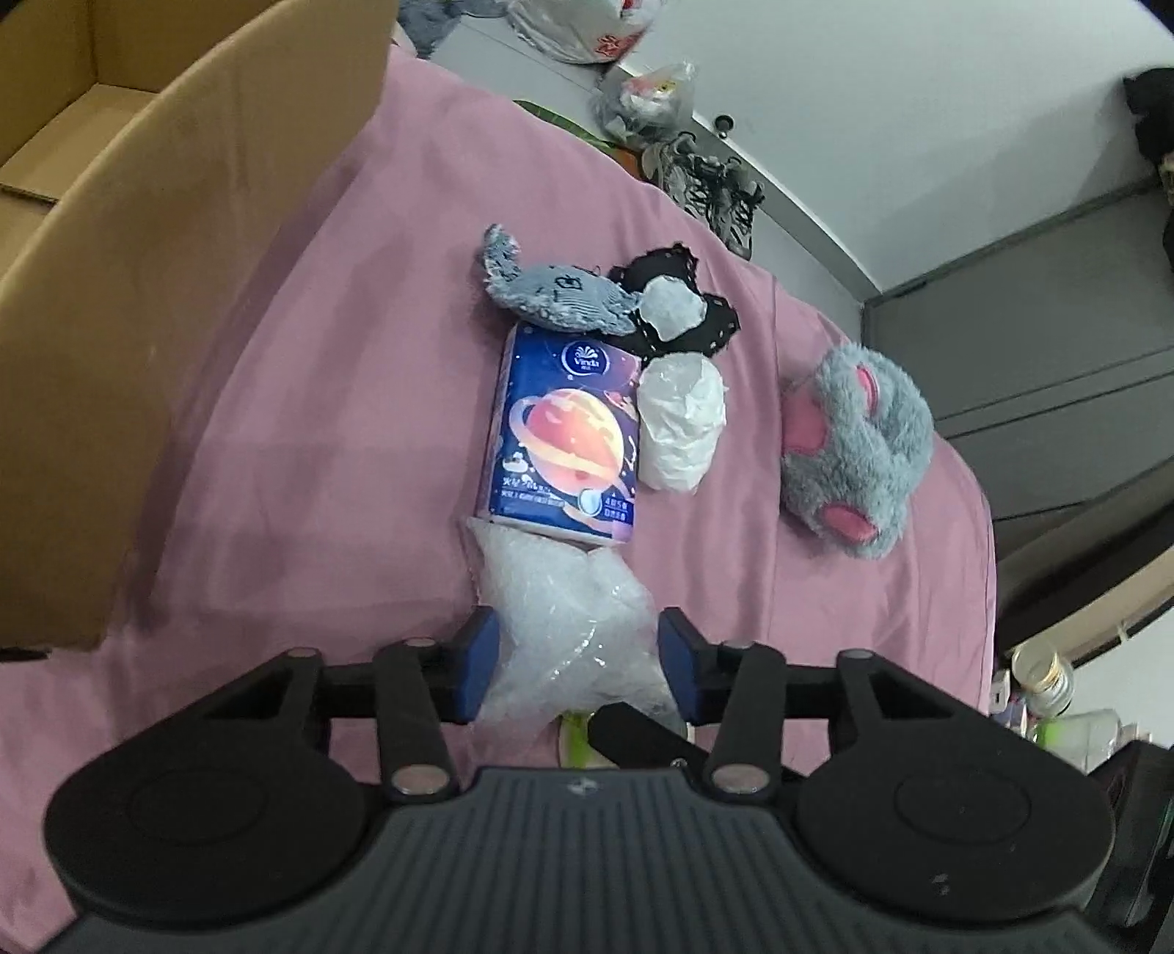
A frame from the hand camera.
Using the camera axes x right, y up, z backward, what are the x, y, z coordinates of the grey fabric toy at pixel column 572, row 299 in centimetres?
-0.2, 6.8, -18.5
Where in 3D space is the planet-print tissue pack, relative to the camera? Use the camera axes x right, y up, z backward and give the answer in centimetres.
-0.5, 1.8, -17.6
